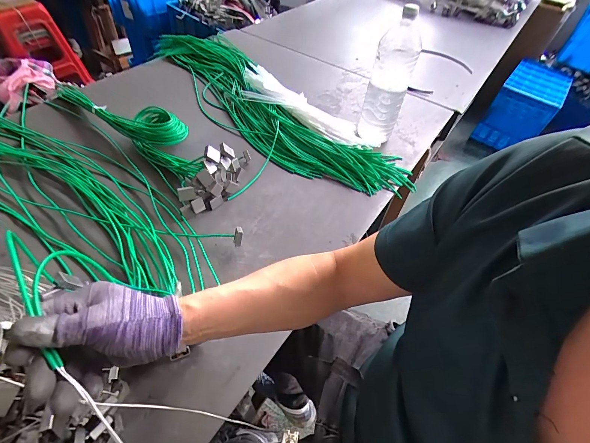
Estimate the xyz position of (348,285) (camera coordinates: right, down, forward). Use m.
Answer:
(0.064, 0.076, 0.353)

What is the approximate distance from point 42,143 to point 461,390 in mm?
988

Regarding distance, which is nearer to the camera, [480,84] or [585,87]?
[480,84]

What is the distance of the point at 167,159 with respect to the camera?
0.72 m

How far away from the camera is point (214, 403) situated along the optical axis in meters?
0.45

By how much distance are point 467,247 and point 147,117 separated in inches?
33.46

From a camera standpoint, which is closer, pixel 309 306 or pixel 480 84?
pixel 309 306

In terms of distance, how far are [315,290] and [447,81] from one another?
1066 mm

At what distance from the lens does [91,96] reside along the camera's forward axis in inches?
43.09

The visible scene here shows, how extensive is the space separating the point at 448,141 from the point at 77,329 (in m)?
2.16

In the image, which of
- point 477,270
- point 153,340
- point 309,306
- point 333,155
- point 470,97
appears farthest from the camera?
point 470,97

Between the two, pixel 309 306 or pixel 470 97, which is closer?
pixel 309 306

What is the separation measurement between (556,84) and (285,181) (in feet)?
6.92

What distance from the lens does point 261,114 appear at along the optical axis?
2.832 ft

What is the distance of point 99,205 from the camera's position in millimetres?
642

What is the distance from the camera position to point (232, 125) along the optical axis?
2.804 ft

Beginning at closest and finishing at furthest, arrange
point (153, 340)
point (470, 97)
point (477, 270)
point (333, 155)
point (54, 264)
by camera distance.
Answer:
point (477, 270)
point (153, 340)
point (54, 264)
point (333, 155)
point (470, 97)

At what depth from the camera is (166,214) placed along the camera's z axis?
0.63 metres

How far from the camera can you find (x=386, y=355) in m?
0.38

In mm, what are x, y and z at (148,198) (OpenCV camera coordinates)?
(-330, -51, 667)

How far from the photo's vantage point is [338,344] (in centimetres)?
52.5

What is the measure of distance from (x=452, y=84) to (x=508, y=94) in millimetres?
1078

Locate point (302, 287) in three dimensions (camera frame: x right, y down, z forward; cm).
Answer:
(0.9, 7.7, 34.7)
